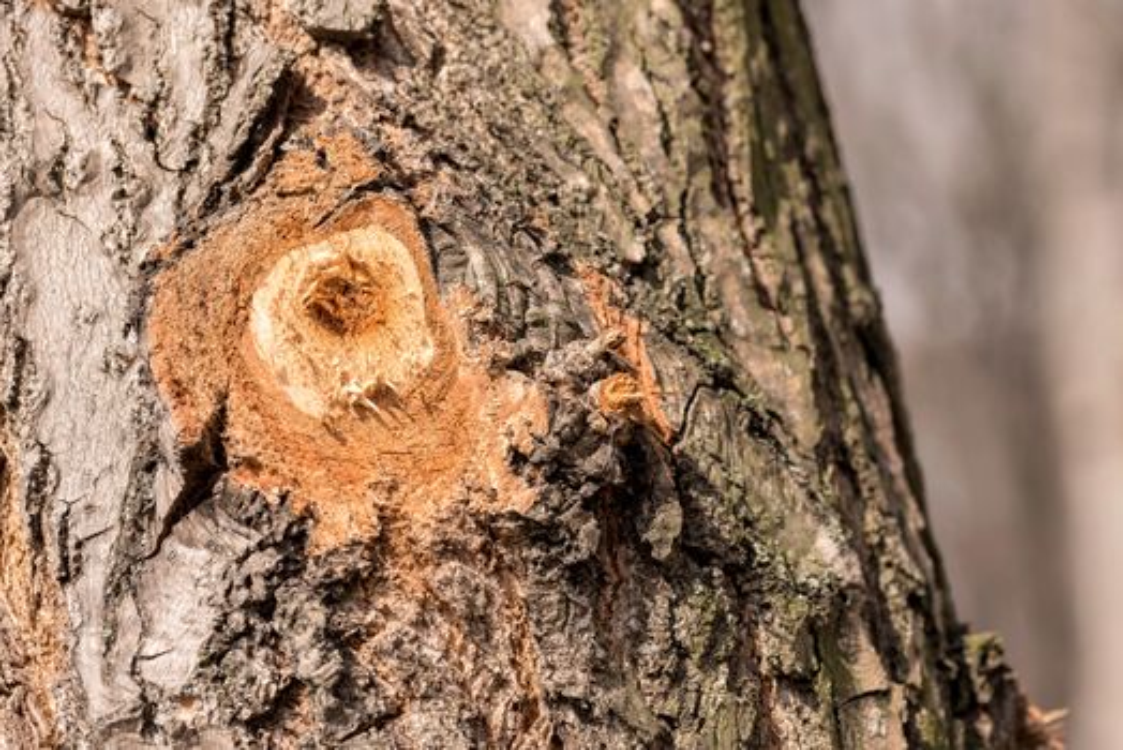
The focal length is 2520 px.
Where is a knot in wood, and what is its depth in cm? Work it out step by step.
Location: (343, 322)
Endpoints: (294, 403), (395, 238)
Size in pixels = √((395 − 294)² + (403 − 238)²) = 193 px
Physical size ≈ 5.2 cm
Distance = focal length × physical size / size in pixels = 2520 × 5.2 / 193 = 67.9 cm
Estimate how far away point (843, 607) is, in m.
0.740
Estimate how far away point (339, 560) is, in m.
0.664
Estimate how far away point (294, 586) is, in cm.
66.4
